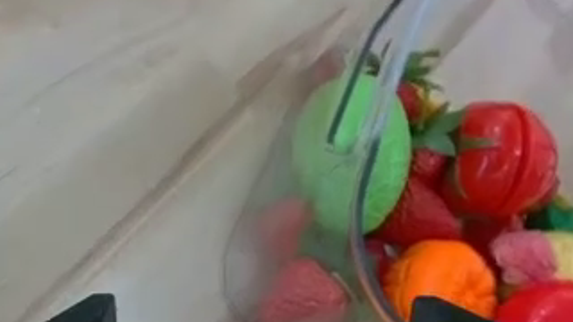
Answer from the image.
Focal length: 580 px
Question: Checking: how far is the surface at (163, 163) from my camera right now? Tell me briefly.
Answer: 23.9 cm, roughly.

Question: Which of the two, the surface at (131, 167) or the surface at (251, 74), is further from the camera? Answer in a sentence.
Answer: That would be the surface at (251, 74).

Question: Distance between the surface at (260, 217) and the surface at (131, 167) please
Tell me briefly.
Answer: About 6.1 cm.

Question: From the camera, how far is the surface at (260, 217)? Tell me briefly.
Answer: 25.6 cm.

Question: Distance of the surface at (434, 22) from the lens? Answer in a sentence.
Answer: It's about 35.1 cm away.

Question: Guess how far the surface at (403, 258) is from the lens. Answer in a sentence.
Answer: Its depth is about 25.6 cm.

